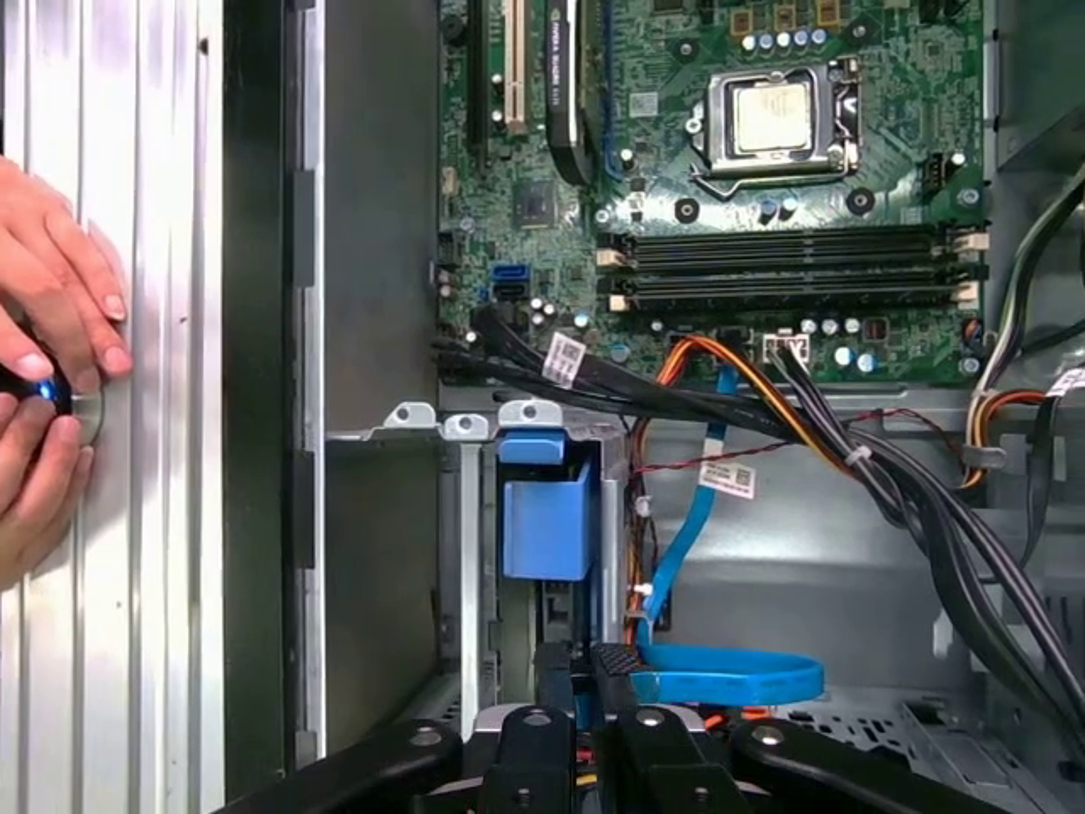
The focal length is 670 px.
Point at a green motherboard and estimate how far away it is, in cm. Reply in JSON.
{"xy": [782, 185], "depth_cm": 30.2}
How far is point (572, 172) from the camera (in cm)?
27.9
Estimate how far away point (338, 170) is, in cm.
19.8
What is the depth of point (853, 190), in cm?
29.7
